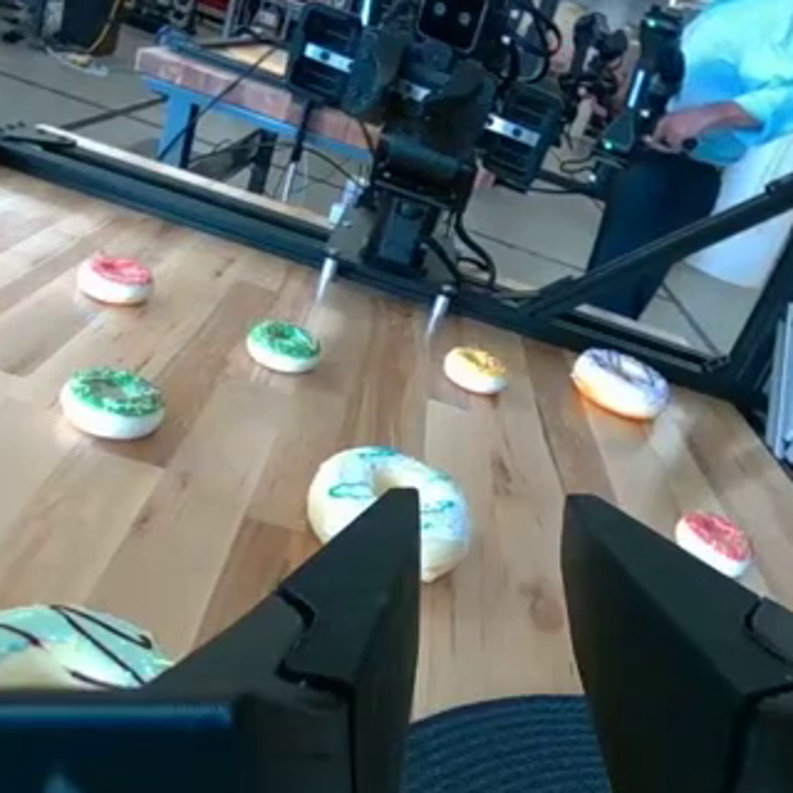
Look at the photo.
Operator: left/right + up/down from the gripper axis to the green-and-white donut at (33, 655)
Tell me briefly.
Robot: Move 13 centimeters to the left and 10 centimeters down.
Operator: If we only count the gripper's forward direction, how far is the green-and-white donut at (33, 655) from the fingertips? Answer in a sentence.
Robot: For the fingertips to be even with the green-and-white donut at (33, 655), the arm must advance 10 centimeters.
